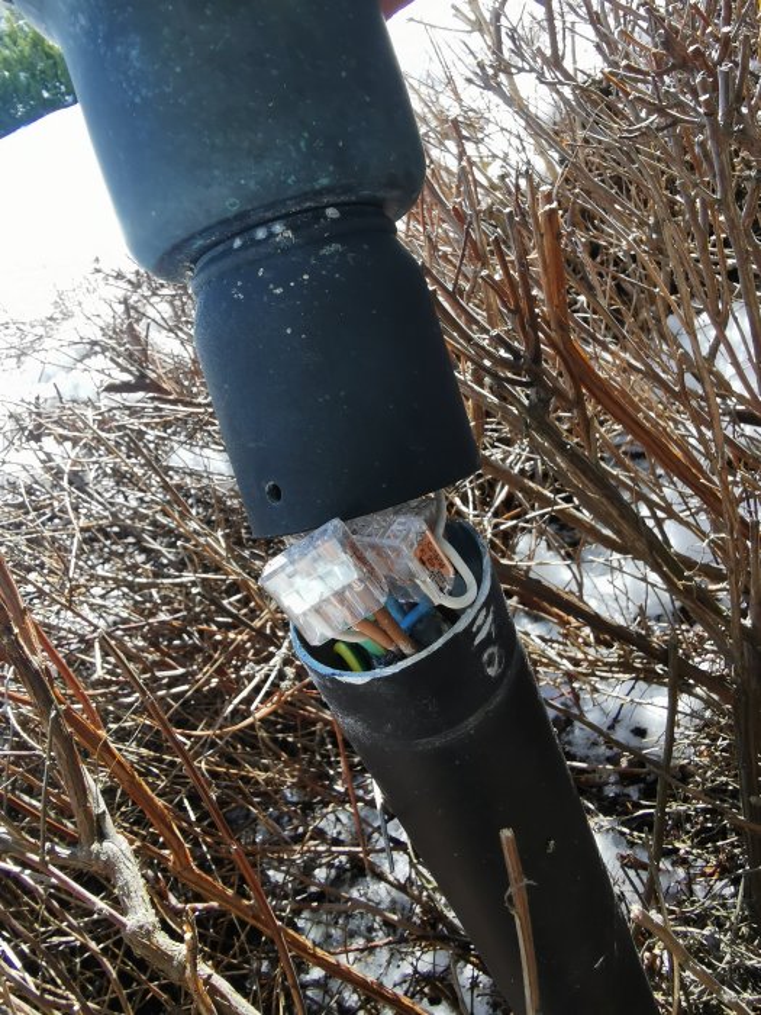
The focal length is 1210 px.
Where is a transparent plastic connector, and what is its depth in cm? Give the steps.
Pixel: (325, 583)
Opposite edges: (267, 564), (383, 603)
Size in pixels = sqrt((383 - 267)^2 + (603 - 564)^2) = 122 px
Real size: about 3.3 cm
Depth = focal length * real size / size in pixels = 1210 * 3.3 / 122 = 32.7 cm
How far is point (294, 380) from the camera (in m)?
0.326
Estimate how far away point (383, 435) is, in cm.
32.8
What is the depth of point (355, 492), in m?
0.327
